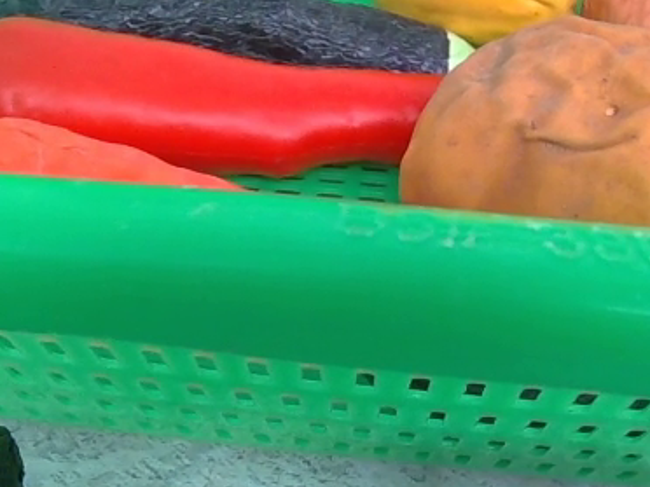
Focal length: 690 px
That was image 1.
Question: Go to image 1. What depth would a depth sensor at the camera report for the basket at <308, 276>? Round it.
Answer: 3in.

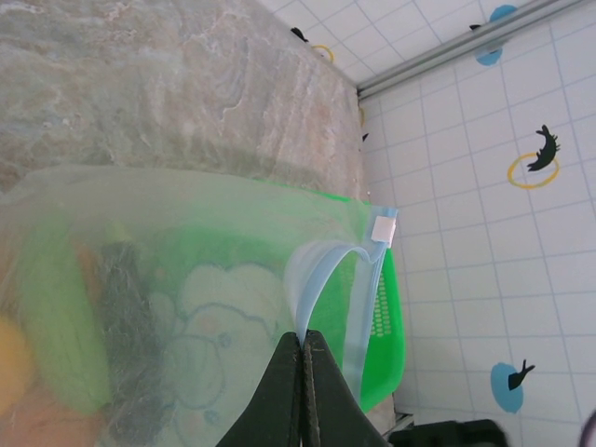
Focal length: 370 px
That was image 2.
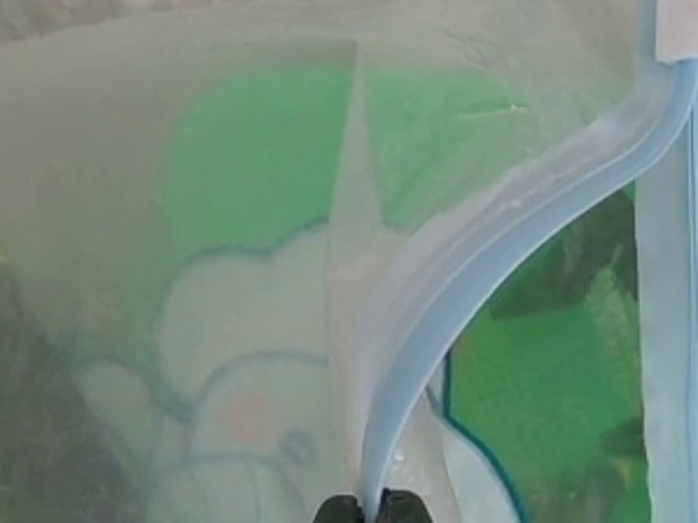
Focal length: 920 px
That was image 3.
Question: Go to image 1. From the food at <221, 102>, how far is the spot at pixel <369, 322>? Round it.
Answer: 4in.

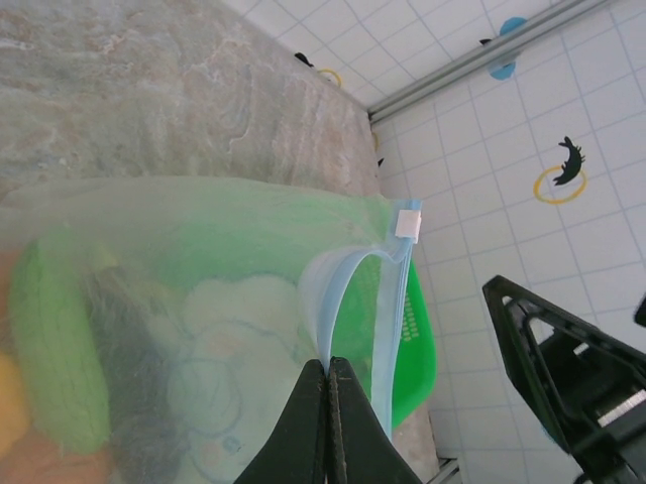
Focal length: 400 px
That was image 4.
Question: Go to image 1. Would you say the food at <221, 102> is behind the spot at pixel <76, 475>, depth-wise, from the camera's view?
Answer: Yes.

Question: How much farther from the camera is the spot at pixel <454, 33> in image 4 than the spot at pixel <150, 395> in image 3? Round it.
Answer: 17in.

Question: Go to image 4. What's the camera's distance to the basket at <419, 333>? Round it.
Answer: 22in.

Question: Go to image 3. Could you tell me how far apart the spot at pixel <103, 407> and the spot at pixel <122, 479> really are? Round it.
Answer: 1in.

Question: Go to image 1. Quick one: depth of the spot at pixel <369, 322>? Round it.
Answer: 3in.

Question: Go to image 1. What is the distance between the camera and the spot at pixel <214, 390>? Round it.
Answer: 5in.

